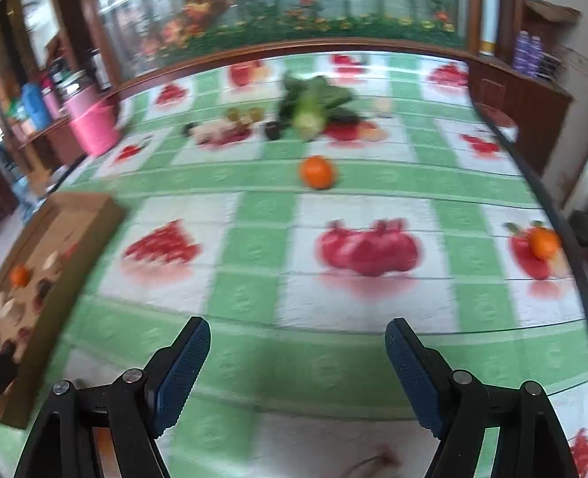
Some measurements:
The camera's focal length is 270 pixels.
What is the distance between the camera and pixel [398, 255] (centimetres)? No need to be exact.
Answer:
21 cm
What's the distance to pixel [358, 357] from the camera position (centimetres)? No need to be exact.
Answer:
17 cm
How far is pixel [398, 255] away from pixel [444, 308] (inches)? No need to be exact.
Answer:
2 in
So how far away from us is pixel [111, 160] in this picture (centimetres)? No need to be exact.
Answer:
41 cm
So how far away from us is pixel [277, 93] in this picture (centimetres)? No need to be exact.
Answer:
46 cm
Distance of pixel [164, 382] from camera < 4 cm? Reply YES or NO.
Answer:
NO
